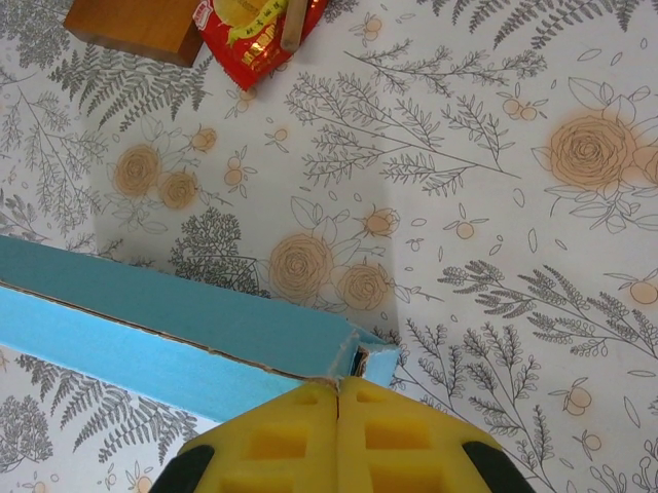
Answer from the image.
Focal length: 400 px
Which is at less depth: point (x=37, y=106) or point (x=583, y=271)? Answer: point (x=583, y=271)
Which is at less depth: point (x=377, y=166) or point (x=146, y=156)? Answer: point (x=377, y=166)
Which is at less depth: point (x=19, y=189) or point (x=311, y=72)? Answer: point (x=311, y=72)
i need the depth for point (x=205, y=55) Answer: 29.5 centimetres
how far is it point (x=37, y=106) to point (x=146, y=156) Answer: 12.9 centimetres
